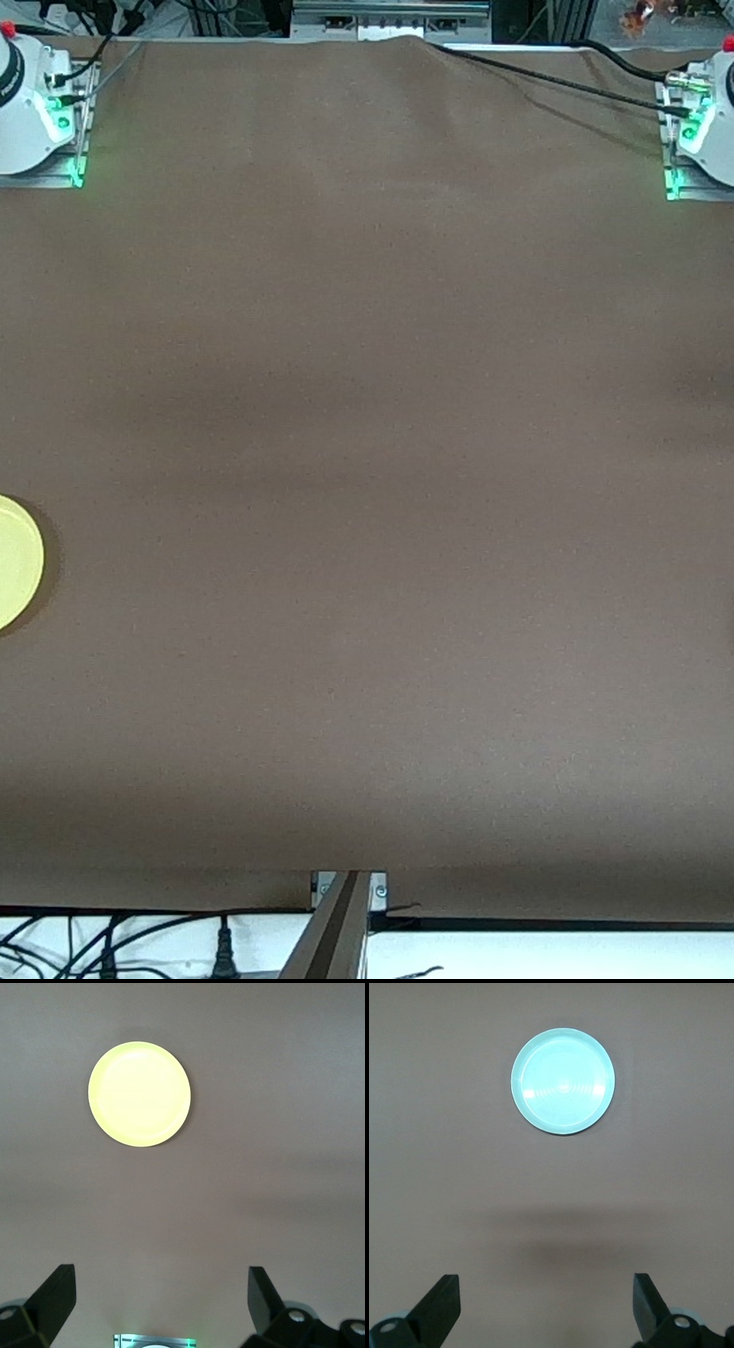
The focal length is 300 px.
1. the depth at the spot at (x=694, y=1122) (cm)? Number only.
52.0
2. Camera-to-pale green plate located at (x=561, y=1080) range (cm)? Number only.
53.6
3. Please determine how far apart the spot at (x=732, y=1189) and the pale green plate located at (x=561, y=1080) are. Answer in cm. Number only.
37.3
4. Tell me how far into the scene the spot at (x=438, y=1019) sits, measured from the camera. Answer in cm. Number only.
54.9
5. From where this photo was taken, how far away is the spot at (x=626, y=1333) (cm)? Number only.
56.7
